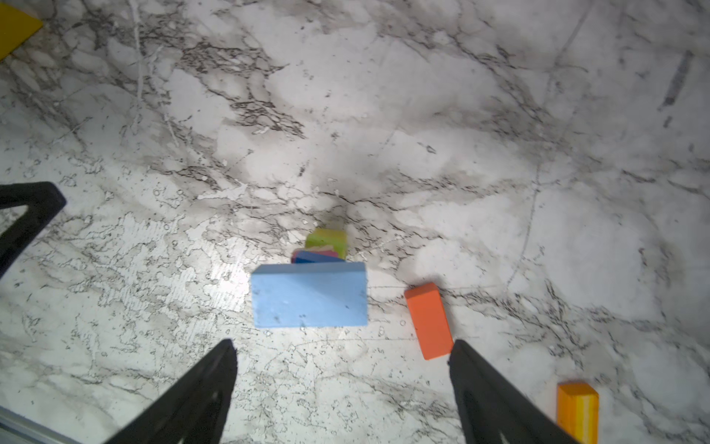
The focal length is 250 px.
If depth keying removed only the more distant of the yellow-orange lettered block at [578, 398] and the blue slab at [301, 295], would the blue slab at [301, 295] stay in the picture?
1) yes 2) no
1
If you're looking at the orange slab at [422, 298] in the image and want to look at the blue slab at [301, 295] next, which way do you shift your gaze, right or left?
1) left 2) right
1
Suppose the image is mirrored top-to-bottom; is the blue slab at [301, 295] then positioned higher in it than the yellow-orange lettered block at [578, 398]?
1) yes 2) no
2
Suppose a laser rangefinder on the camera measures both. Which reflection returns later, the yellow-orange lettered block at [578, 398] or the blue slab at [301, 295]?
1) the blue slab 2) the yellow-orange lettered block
2
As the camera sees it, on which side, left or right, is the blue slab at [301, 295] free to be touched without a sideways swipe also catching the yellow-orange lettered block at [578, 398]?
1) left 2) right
1
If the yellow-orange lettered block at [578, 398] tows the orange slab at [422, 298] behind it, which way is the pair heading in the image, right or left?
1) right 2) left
1
